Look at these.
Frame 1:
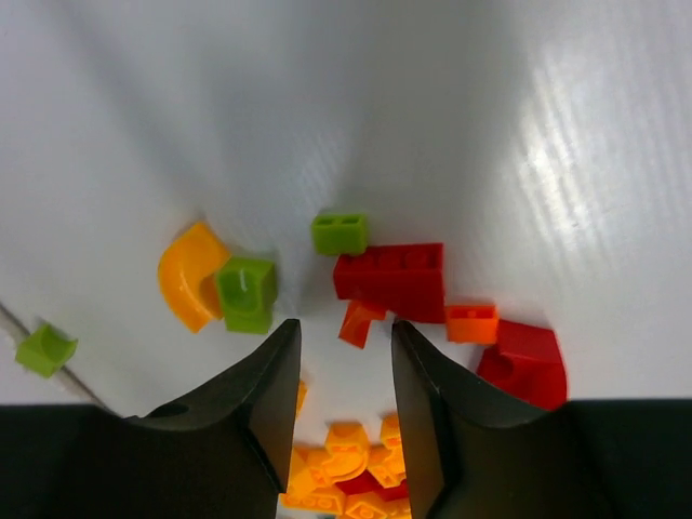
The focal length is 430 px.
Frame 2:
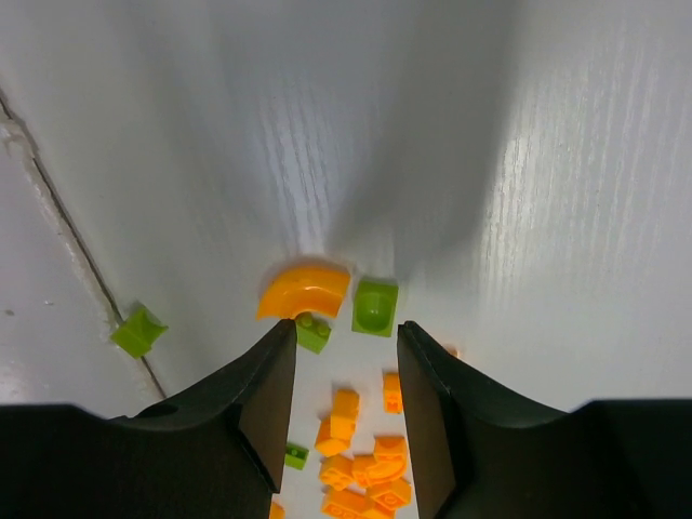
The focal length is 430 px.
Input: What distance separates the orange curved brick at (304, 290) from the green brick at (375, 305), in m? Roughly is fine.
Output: 0.03
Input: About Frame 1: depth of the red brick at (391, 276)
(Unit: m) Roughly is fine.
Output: 0.12
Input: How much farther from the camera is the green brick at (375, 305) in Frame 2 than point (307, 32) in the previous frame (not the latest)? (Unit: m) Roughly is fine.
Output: 0.06
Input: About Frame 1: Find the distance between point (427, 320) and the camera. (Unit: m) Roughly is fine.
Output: 0.13
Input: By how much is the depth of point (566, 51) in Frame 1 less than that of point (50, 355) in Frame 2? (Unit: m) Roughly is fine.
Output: 0.13
